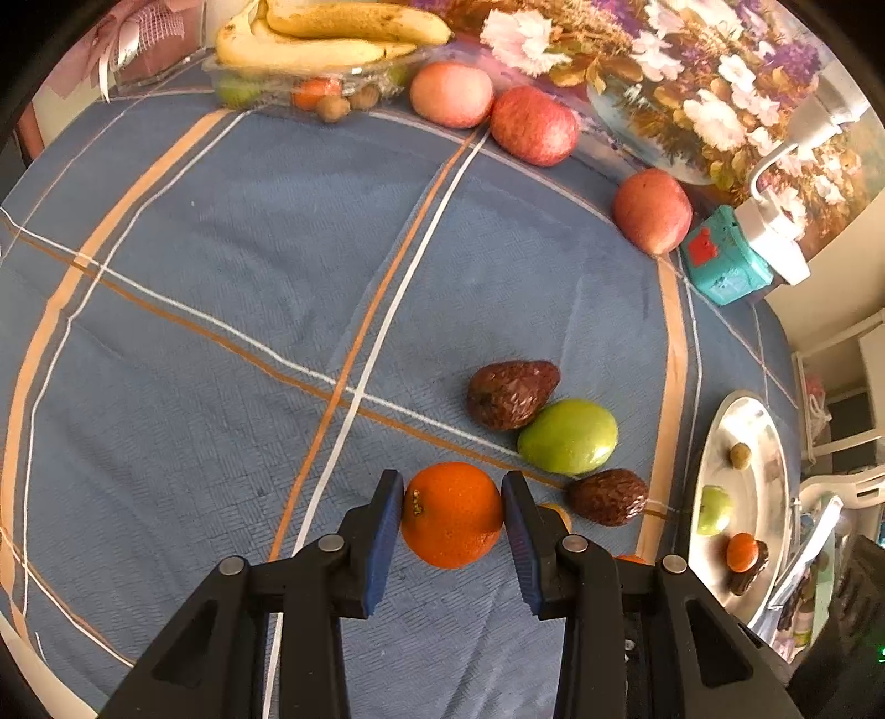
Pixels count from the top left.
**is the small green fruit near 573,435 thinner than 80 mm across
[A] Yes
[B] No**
[A]

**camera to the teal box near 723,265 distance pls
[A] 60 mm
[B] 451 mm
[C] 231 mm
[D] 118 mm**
[C]

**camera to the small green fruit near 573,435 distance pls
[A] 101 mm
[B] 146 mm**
[B]

